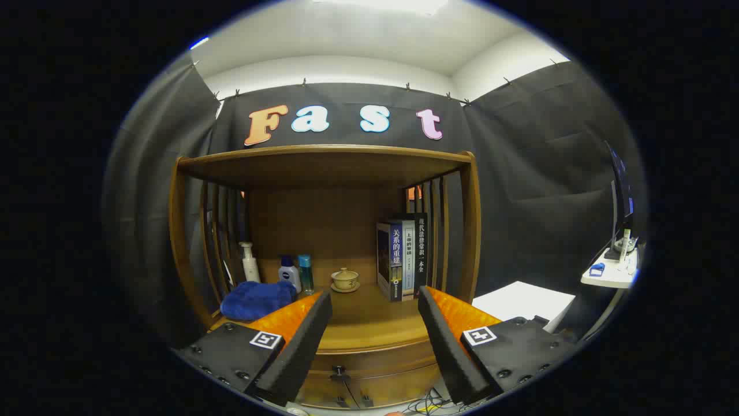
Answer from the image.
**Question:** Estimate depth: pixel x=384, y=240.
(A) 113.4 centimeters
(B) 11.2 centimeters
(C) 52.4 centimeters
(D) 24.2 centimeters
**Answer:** (C)

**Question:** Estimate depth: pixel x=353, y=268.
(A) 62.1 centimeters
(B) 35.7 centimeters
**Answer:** (A)

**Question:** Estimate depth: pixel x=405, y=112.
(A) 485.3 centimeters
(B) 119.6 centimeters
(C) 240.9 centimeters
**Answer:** (B)

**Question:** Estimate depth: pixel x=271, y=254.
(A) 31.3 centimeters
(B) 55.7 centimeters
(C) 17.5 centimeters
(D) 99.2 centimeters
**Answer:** (B)

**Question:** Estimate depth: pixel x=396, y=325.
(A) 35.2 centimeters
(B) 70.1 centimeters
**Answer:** (A)

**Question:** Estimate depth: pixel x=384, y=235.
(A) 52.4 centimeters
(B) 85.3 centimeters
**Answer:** (A)

